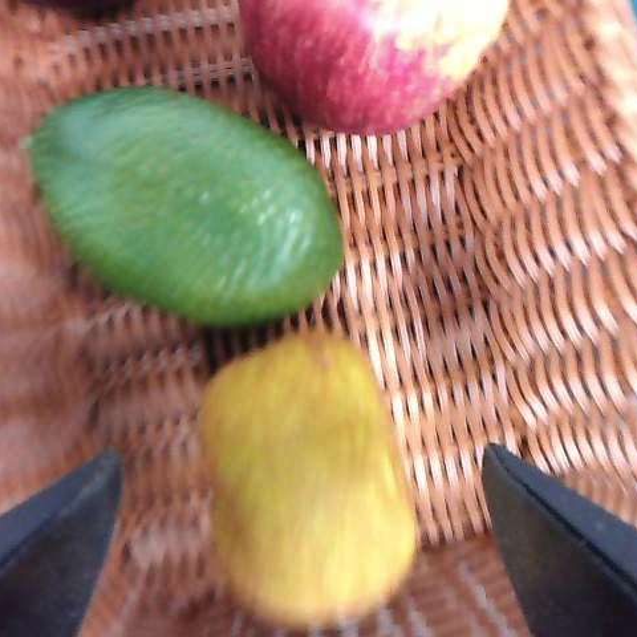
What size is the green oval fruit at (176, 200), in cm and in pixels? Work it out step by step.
True span ≈ 8.9 cm
Endpoints: (25, 143), (340, 263)
Apparent span = √((340 - 25)² + (263 - 143)²) = 337 px
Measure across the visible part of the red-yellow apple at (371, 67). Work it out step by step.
True span ≈ 5.9 cm
Endpoints: (255, 67), (475, 67)
Apparent span = 475 - 255 = 220 px
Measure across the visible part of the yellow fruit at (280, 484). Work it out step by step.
True span ≈ 5.0 cm
Endpoints: (211, 495), (406, 465)
Apparent span = √((406 - 211)² + (495 - 465)²) = 197 px
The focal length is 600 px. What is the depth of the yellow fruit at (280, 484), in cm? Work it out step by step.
Depth = focal length × true span / apparent span = 600 × 5.0 / 197 = 15.2 cm
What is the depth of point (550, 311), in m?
0.178
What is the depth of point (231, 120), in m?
0.149
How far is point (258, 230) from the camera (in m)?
0.146
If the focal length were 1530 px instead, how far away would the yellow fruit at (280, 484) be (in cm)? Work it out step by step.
Depth = focal length × true span / apparent span = 1530 × 5.0 / 197 = 38.8 cm
